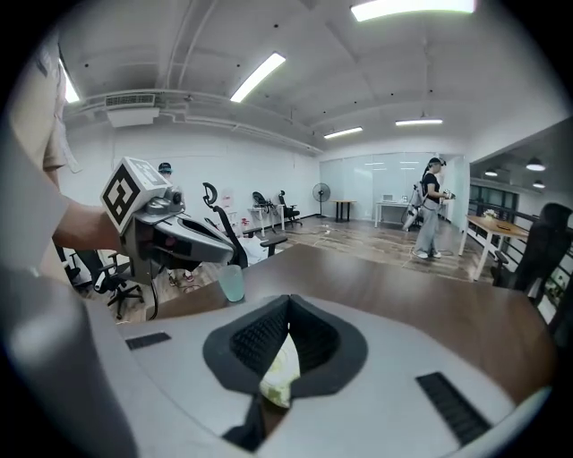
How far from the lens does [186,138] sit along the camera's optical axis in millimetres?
2228

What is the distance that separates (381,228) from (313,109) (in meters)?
4.25

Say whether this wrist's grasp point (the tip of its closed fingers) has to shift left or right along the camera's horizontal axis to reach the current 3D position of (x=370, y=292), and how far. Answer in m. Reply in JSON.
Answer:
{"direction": "right", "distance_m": 0.267}

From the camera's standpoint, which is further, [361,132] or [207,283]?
[361,132]

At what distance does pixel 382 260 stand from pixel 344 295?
205.2 cm

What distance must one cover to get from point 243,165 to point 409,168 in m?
4.98

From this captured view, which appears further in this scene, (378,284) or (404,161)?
(404,161)

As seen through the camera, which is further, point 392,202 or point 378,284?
point 392,202

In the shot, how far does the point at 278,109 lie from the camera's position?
3.34 m

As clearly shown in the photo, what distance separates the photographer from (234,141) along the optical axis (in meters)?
3.05

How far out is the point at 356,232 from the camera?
3387 mm

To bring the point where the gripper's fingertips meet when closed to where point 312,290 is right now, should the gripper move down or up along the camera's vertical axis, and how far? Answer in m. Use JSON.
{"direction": "down", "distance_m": 0.152}

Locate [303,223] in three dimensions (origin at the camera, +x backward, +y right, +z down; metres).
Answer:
(-4.714, 0.465, -0.215)

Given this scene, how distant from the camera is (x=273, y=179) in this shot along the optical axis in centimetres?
411.4

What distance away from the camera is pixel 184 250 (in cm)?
13.7

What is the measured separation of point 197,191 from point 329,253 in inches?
125.14

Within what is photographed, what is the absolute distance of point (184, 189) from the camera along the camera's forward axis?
7.995 ft

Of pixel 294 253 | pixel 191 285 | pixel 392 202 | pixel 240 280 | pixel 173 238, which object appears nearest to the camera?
pixel 173 238

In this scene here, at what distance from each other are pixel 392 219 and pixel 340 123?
153.45 inches

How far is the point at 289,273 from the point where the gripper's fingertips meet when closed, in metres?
0.44

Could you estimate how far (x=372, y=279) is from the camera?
1.431 feet

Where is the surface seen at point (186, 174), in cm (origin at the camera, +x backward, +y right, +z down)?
(-241.2, -226.0, -119.5)

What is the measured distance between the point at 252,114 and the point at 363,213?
15.893 ft

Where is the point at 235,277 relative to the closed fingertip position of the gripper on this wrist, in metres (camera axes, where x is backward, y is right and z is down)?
(-0.262, -0.155, 0.090)

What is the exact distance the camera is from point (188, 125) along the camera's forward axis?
85.62 inches

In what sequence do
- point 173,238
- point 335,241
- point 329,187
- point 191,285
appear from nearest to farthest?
1. point 173,238
2. point 191,285
3. point 335,241
4. point 329,187

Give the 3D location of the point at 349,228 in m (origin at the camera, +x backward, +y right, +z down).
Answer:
(-3.764, 1.752, -0.022)
